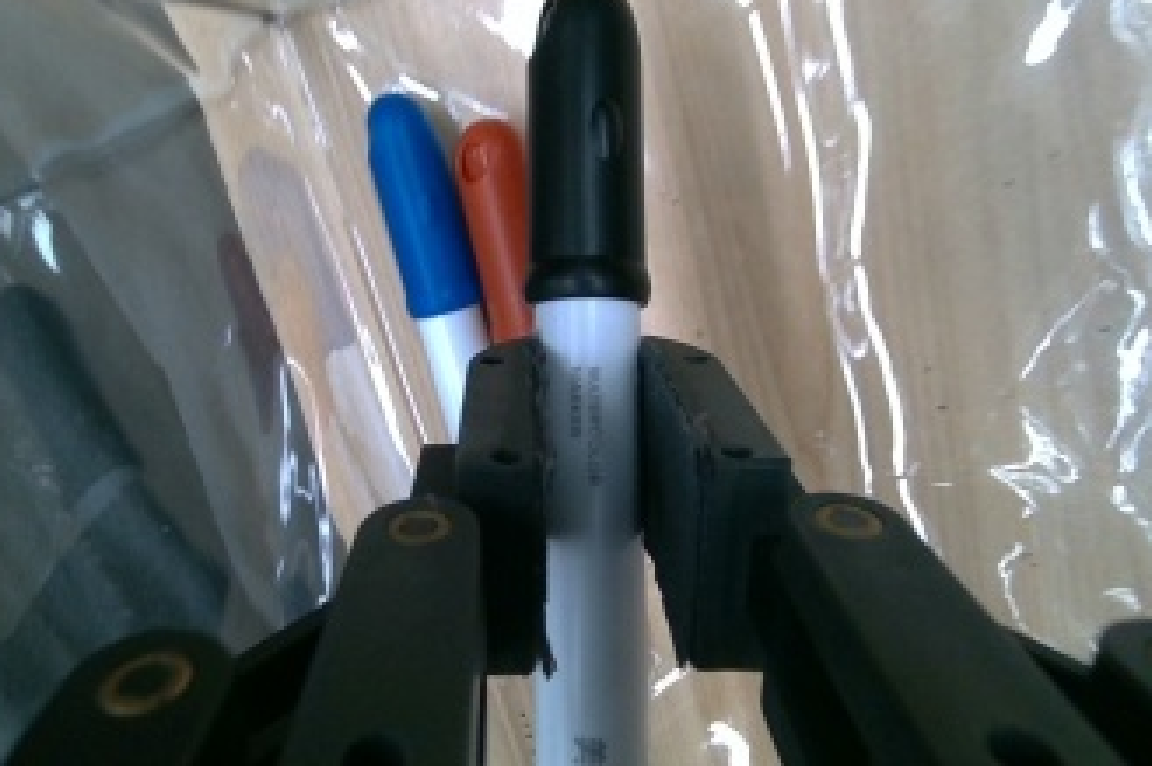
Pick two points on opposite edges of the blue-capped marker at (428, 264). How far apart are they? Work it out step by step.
Physical size ≈ 1.5 cm
Edge pixels: (401, 272), (469, 253)
Apparent size = √((469 − 401)² + (272 − 253)²) = 71 px
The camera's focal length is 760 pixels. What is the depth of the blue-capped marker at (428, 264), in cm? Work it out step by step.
Depth = focal length × physical size / apparent size = 760 × 1.5 / 71 = 16.1 cm
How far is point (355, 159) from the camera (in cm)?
17.3
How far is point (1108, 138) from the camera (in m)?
0.136
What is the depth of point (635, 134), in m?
0.102
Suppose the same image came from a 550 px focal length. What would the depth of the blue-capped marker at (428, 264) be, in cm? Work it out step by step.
Depth = focal length × physical size / apparent size = 550 × 1.5 / 71 = 11.6 cm
